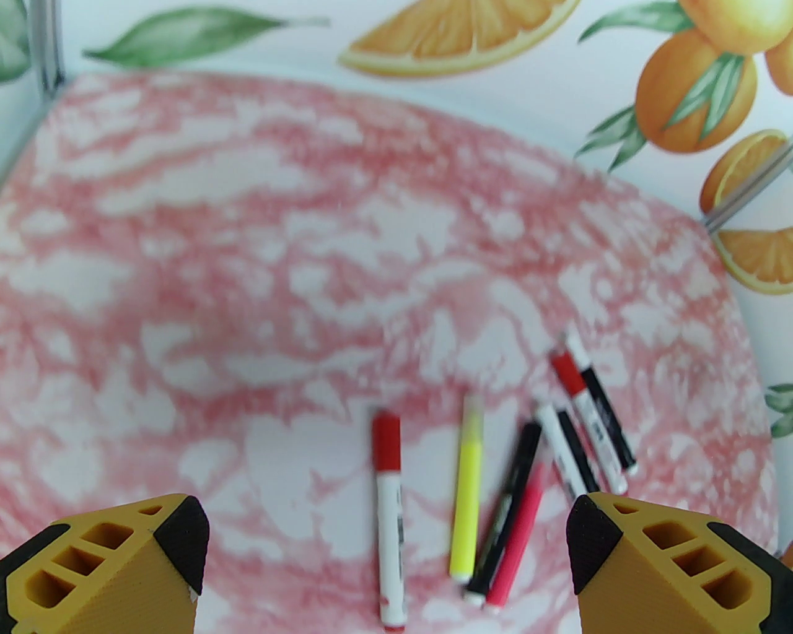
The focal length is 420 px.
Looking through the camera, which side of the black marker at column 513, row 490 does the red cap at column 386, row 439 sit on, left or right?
Left.
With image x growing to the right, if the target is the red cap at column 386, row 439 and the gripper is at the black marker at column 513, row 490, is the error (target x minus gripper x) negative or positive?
Negative.
